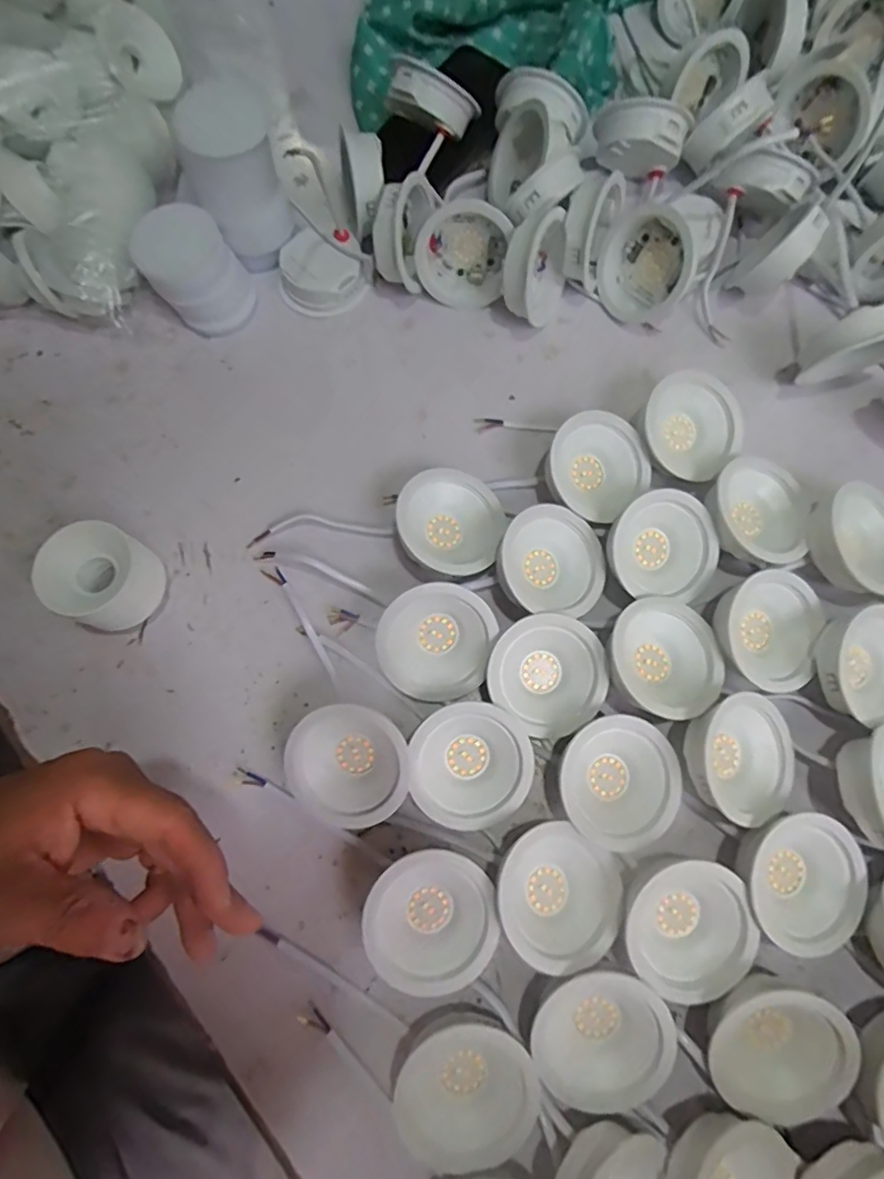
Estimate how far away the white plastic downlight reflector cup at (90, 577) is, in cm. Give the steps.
Edge pixels: (31, 577), (167, 577)
Actual size ≈ 8.5 cm
Size in pixels = 167 - 31 = 136 px
Focal length ≈ 600 px
Depth = focal length × actual size / size in pixels = 600 × 8.5 / 136 = 37.5 cm
